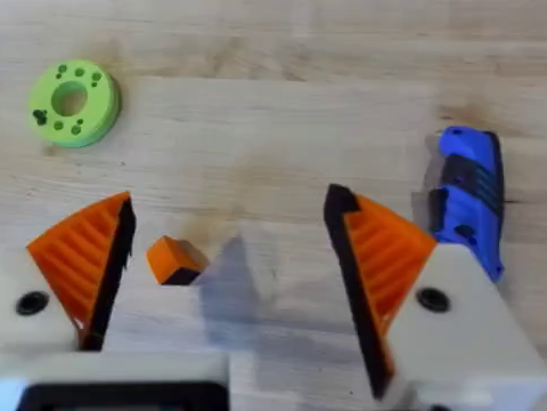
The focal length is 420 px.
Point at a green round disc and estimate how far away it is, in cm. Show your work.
Position in the image: (73, 95)
Edges: (42, 136), (106, 72)
Size in the image = √((106 − 42)² + (136 − 72)²) = 91 px
Real size ≈ 8.7 cm
Distance = focal length × real size ÷ size in the image = 420 × 8.7 ÷ 91 = 40.2 cm
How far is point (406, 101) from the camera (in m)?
0.382
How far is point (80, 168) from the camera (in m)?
0.411
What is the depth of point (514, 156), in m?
0.358
